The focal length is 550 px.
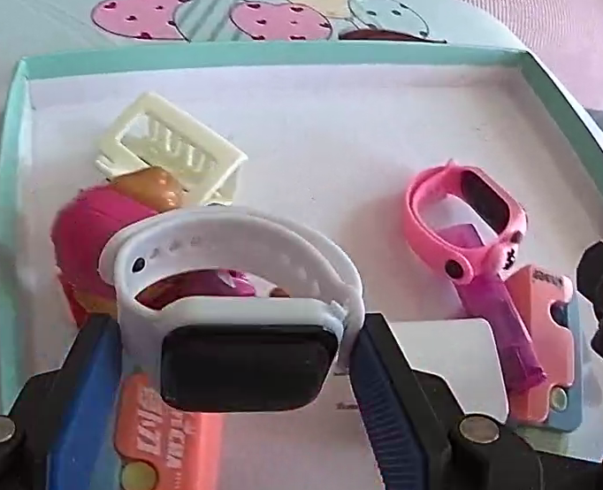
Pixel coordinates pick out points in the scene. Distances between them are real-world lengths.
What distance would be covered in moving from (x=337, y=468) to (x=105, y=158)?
14.3 cm

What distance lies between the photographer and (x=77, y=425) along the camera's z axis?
81 millimetres

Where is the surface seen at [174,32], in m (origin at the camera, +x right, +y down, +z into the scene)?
(-0.069, -0.119, 0.281)

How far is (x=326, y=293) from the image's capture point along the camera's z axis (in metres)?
0.123

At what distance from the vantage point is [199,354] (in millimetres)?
105

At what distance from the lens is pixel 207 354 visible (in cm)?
10.6

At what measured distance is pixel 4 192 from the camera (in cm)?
17.0

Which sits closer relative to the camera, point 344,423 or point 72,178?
point 344,423

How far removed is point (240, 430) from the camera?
17.3cm

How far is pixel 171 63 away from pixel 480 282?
16.5cm

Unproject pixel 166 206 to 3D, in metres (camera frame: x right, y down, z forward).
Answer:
(-0.038, -0.011, 0.148)

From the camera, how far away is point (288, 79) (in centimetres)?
26.2

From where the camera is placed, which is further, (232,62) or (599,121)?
(599,121)

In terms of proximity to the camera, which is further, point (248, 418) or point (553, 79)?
point (553, 79)

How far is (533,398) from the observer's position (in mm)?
184

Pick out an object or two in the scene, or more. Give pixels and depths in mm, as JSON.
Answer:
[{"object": "teal-rimmed tray", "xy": [10, 200], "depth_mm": 172}, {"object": "white smartwatch", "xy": [244, 319], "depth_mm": 106}, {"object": "pink watch", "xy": [468, 213], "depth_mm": 255}, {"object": "white block", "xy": [454, 359], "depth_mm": 179}]

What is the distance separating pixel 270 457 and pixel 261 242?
81mm

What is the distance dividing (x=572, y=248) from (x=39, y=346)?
0.252 m
